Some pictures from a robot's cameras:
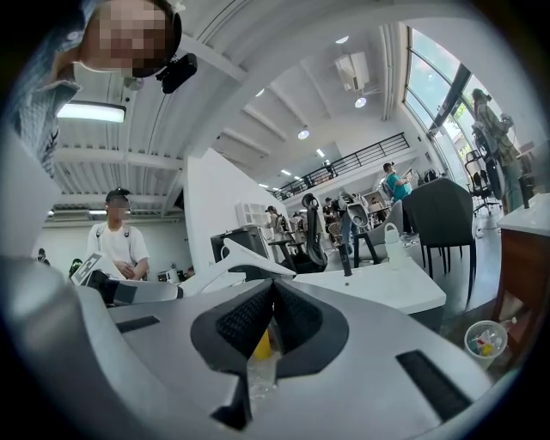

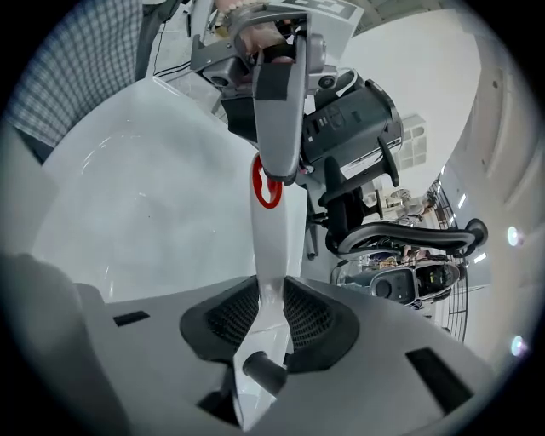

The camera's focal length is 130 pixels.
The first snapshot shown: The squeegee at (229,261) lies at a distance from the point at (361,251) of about 1.11 m.
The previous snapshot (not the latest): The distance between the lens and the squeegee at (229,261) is 0.18 m.
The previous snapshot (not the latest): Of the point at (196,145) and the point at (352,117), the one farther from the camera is the point at (352,117).
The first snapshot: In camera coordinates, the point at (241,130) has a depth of 5.34 m.
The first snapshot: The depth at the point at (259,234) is 2.05 m.
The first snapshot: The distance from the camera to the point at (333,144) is 5.53 m.
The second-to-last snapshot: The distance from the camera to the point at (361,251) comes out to 0.94 m.
